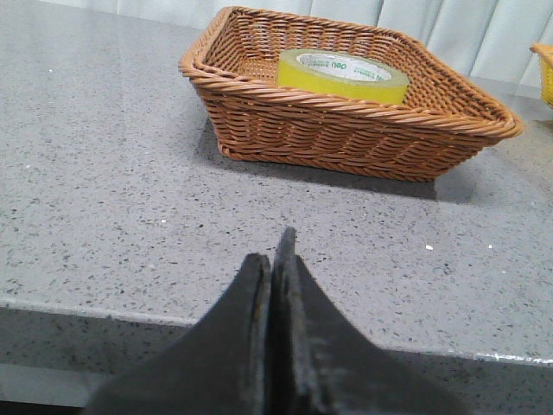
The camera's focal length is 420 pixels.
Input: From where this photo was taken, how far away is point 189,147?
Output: About 0.323 metres.
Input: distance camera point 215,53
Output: About 0.376 metres.
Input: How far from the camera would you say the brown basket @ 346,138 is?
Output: About 0.290 metres.
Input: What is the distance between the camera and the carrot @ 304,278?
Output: This photo doesn't show any carrot.
